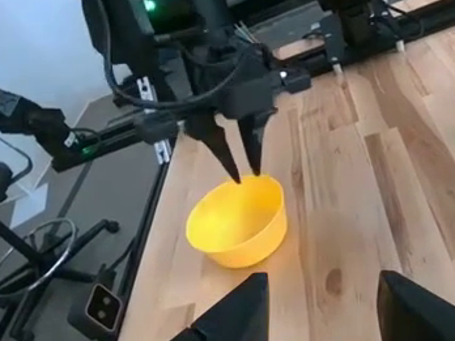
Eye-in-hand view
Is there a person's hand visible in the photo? No, there is no human hand in view.
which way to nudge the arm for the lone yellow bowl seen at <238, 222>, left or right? left
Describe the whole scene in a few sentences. A black robot arm reaches over a wooden tabletop, with its gripper fingers right by a yellow bowl. Dark fingers of another gripper show at the bottom edge of the photo. Beyond the table are a grey floor, black equipment with cables and a pale wall.
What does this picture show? It shows a black robot gripper pointing down at a yellow bowl on a wooden table.
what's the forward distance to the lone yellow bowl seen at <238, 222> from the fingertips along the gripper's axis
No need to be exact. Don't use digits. fifteen inches
